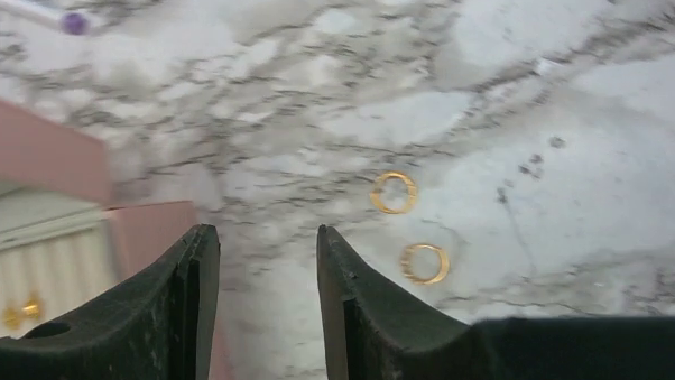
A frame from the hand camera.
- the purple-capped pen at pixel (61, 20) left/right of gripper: left
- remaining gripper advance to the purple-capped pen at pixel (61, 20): 7.0 in
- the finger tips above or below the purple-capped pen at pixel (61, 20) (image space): below
